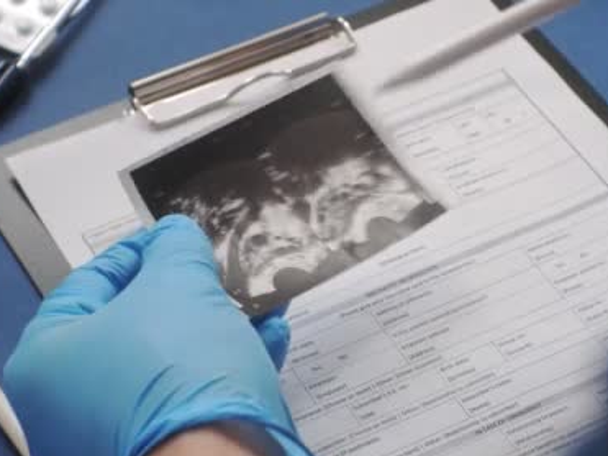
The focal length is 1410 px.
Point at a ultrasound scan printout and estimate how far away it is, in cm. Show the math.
Position in the image: (285, 194)
Edge pixels: (131, 197), (423, 191)
Apparent size = √((423 - 131)² + (197 - 191)²) = 292 px
Actual size ≈ 11.1 cm
Distance = focal length × actual size / apparent size = 1410 × 11.1 / 292 = 53.6 cm
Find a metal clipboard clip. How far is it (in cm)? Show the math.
Position in the image: (235, 61)
Edge pixels: (133, 107), (351, 30)
Apparent size = √((351 - 133)² + (107 - 30)²) = 231 px
Actual size ≈ 9.4 cm
Distance = focal length × actual size / apparent size = 1410 × 9.4 / 231 = 57.4 cm
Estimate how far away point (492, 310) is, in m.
0.52
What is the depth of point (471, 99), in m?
0.57
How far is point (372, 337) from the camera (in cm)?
51.1
